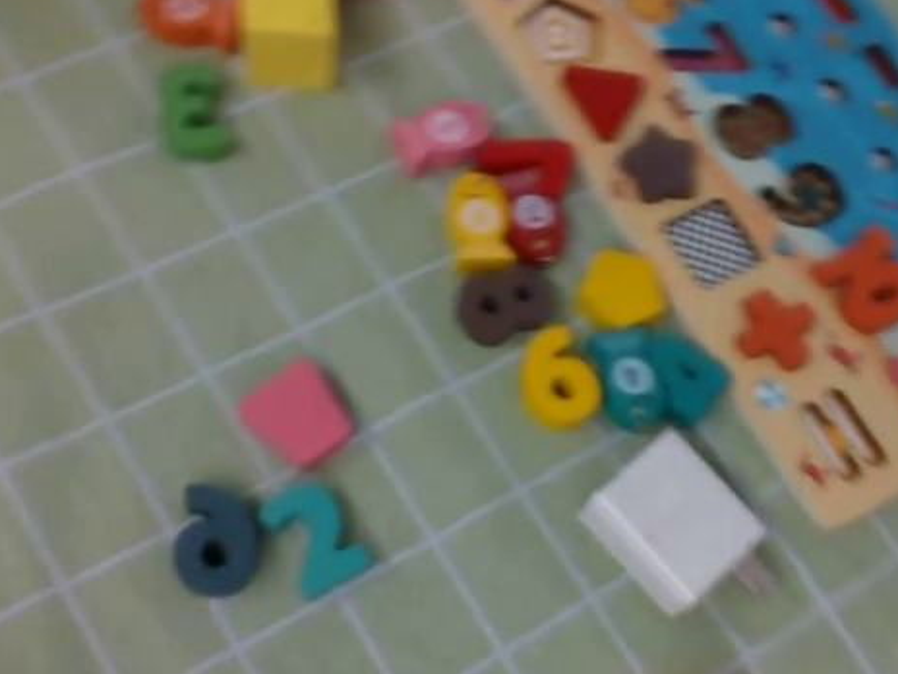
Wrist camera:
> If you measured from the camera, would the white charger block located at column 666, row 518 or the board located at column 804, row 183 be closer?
the white charger block
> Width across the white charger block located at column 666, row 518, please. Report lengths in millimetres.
around 52 mm
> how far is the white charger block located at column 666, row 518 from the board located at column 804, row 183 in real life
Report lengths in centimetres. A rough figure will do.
around 18 cm
